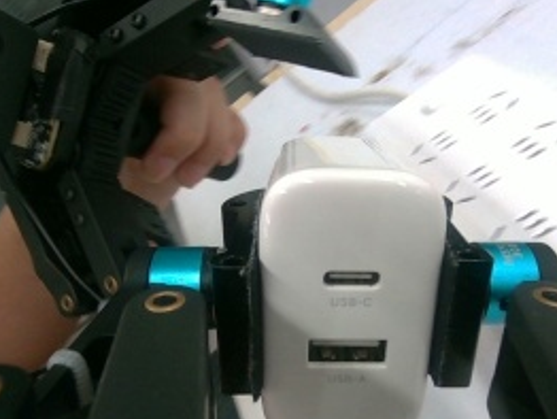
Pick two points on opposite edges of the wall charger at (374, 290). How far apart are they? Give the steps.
Actual size ≈ 3.2 cm
Opposite edges: (261, 289), (436, 291)
Size in pixels = √((436 − 261)² + (291 − 289)²) = 175 px
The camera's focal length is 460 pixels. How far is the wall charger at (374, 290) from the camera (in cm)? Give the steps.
Distance = focal length × actual size / size in pixels = 460 × 3.2 / 175 = 8.4 cm
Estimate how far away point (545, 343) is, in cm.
6.5
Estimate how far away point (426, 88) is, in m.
0.302
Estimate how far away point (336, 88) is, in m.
0.428
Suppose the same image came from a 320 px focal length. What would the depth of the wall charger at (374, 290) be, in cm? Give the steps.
Distance = focal length × actual size / size in pixels = 320 × 3.2 / 175 = 5.9 cm
